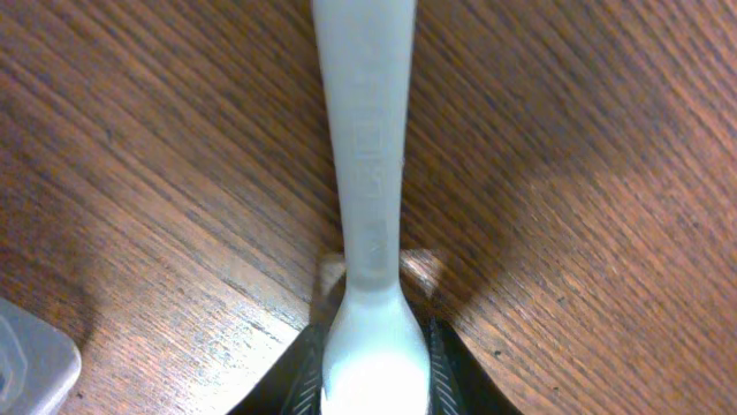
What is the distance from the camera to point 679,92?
82mm

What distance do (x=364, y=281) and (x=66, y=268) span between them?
0.239 ft

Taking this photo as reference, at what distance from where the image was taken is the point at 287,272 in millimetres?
92

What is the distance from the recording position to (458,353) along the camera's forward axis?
0.245ft

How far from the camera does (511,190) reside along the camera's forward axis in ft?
0.286

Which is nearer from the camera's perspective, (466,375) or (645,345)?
(466,375)

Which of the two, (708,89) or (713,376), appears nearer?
(708,89)

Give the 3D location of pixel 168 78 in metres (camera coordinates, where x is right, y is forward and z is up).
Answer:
(-0.041, 0.078, 0.027)

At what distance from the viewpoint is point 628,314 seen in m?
0.098

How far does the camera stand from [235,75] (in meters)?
0.078

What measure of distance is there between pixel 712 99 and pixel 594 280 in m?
0.048

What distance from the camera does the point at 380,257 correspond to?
85 millimetres

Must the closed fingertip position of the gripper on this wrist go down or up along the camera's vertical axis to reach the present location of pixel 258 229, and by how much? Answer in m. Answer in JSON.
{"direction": "up", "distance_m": 0.029}

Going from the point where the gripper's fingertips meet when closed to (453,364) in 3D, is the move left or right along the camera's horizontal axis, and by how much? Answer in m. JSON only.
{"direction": "right", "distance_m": 0.017}

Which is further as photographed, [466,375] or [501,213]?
[501,213]

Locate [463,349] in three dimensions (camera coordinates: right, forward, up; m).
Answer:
(0.020, 0.077, -0.030)

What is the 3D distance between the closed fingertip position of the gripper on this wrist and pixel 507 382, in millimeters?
43

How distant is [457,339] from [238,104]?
0.227ft

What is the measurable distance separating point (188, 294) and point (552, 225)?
0.091 m

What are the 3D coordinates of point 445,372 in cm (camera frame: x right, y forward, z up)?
(1.5, 7.1, -3.2)

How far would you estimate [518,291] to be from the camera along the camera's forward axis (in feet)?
0.313

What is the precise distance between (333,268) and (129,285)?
0.051 meters

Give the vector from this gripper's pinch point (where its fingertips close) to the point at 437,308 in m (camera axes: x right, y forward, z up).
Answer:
(0.019, 0.001, 0.009)

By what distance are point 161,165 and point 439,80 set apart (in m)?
0.064

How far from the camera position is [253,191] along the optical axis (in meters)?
0.086
